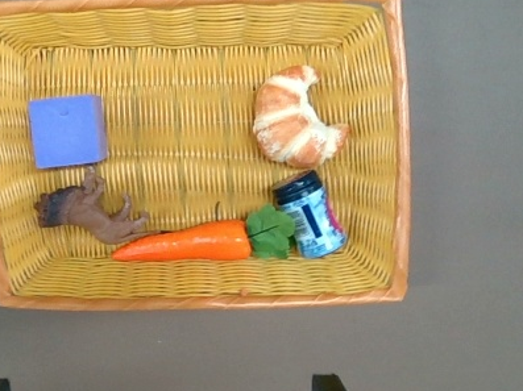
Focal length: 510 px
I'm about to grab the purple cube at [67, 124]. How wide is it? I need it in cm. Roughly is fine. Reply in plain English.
To grasp the purple cube at [67, 124], the gripper must open about 7 cm.
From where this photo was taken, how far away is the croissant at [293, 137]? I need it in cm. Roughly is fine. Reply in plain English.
The camera sees the croissant at [293, 137] at a depth of 48 cm.
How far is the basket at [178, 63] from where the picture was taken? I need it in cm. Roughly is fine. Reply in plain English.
The basket at [178, 63] lies at roughly 51 cm from the camera.
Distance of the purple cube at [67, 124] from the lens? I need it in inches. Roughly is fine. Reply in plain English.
The estimated depth of the purple cube at [67, 124] from the camera is 18 in.
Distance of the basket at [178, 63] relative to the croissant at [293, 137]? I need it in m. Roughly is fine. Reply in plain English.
The 3D distance between the croissant at [293, 137] and the basket at [178, 63] comes to 0.14 m.
